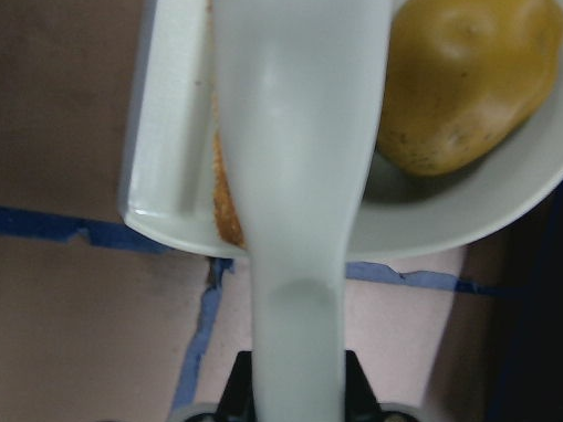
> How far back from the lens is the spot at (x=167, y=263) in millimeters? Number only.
208
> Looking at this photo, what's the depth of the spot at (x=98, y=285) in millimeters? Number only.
195
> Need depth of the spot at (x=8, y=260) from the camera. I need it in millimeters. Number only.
176
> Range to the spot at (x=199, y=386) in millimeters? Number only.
229
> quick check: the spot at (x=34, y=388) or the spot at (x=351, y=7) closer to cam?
spot at (x=351, y=7)
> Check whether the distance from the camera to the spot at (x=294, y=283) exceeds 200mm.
no
